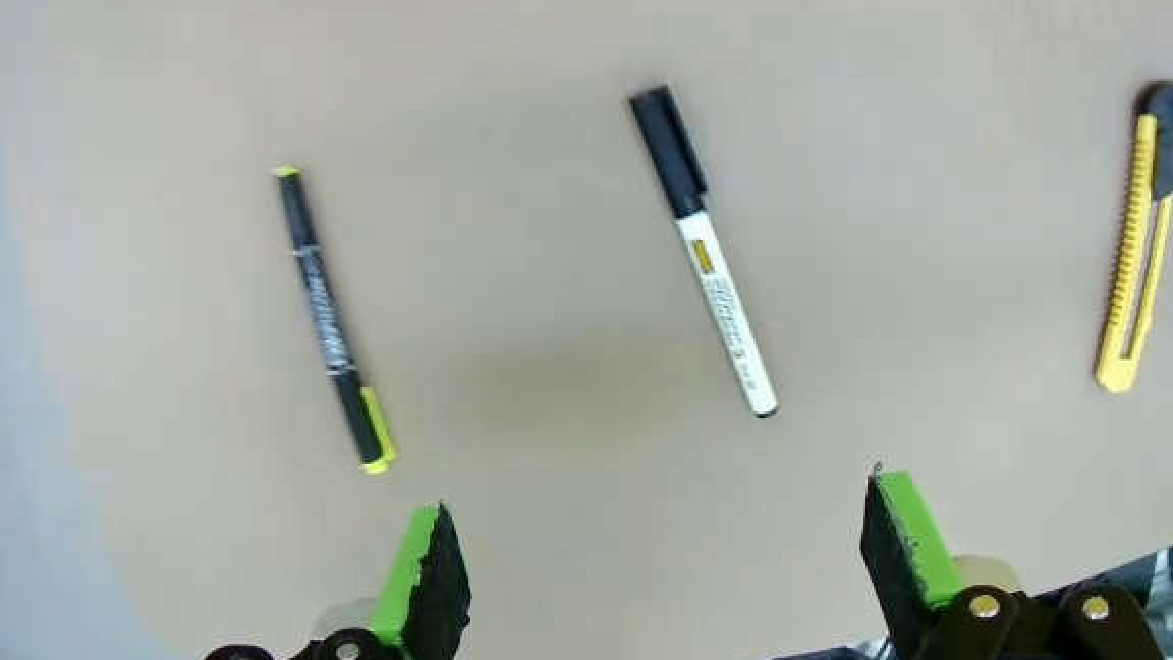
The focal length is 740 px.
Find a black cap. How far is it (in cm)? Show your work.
Pixel: (652, 108)
Edges: (648, 92), (696, 213)
Span in the image = sqrt((696 - 648)**2 + (213 - 92)**2) = 130 px
Physical span ~ 4.9 cm
Distance from the camera = focal length * physical span / span in the image = 740 * 4.9 / 130 = 27.9 cm
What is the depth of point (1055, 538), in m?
0.308
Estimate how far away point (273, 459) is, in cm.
30.9
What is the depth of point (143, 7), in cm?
27.1
